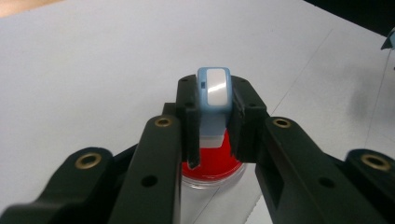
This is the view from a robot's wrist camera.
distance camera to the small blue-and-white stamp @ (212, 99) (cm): 9.4
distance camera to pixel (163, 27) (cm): 26.3
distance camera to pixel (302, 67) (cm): 26.5
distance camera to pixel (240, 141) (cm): 8.5
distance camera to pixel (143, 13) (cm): 27.4
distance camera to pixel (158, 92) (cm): 19.9
